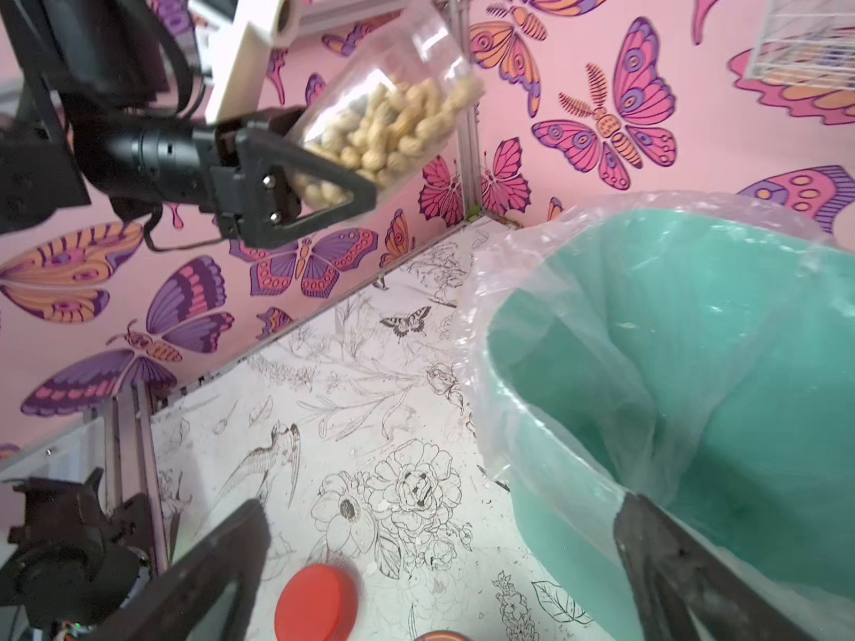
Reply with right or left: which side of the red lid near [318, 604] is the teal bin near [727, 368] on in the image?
right
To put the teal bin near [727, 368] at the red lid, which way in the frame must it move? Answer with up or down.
down
